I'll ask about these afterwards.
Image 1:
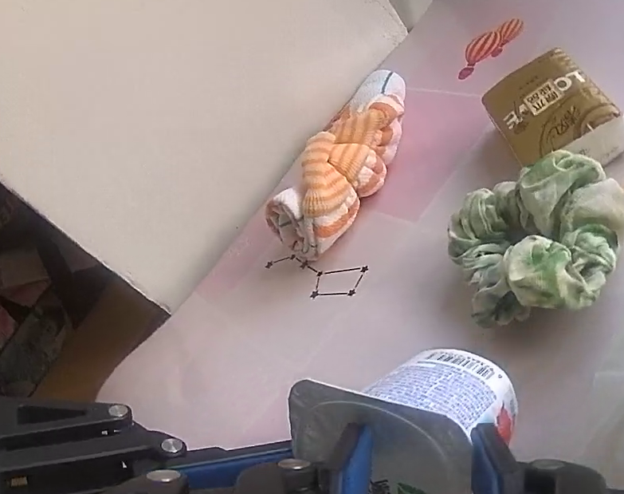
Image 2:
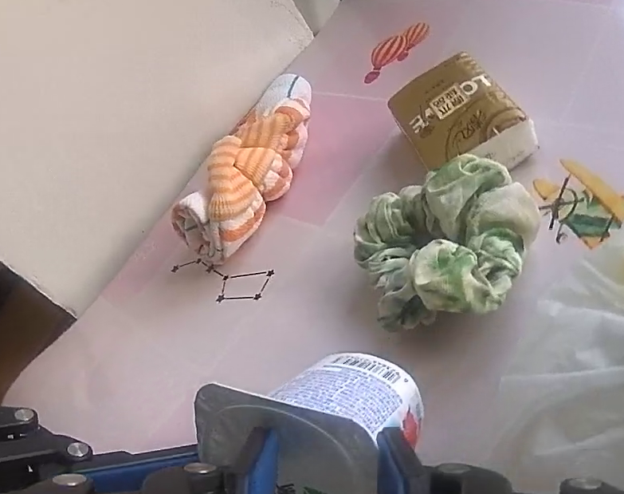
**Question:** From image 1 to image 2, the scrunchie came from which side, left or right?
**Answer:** right

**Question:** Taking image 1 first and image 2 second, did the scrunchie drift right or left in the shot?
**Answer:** left

